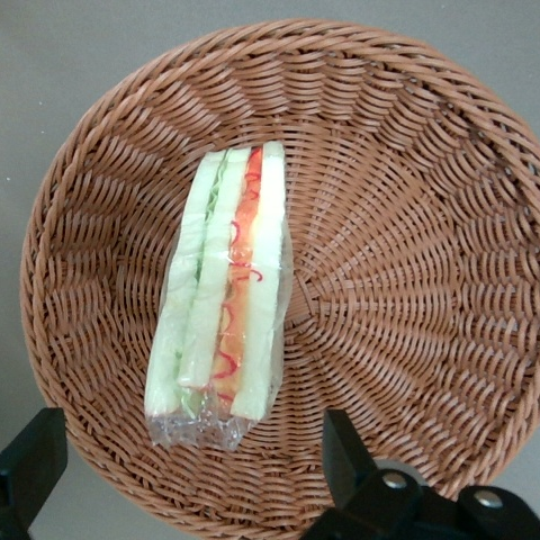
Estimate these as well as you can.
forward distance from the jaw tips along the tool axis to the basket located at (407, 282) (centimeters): 10
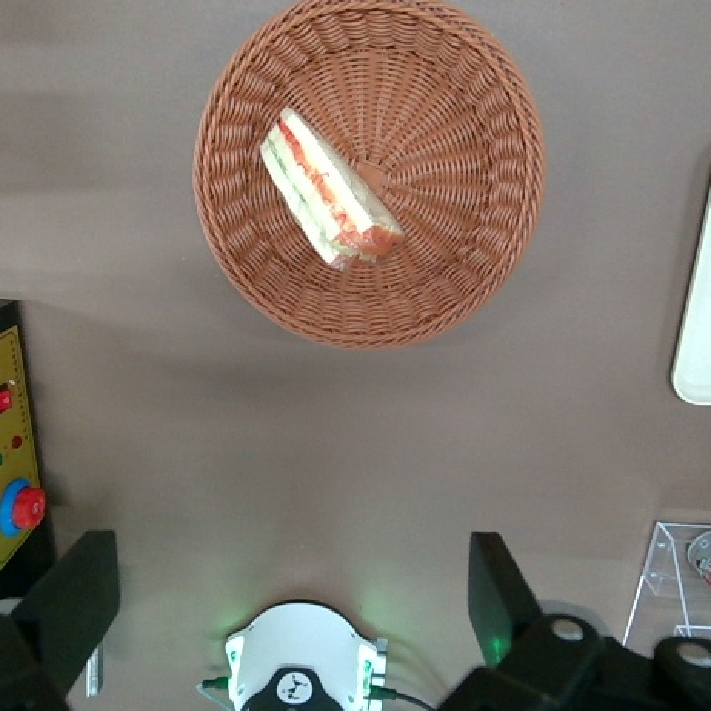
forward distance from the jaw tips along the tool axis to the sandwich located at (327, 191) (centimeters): 32
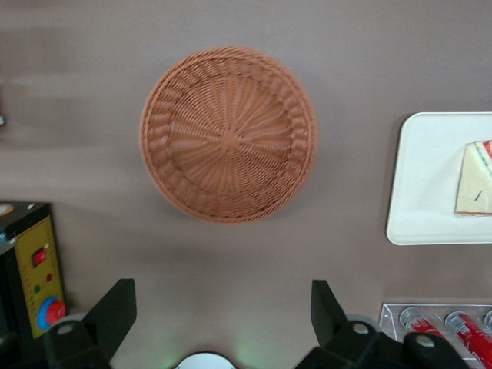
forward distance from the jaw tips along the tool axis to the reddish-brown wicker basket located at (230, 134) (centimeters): 38
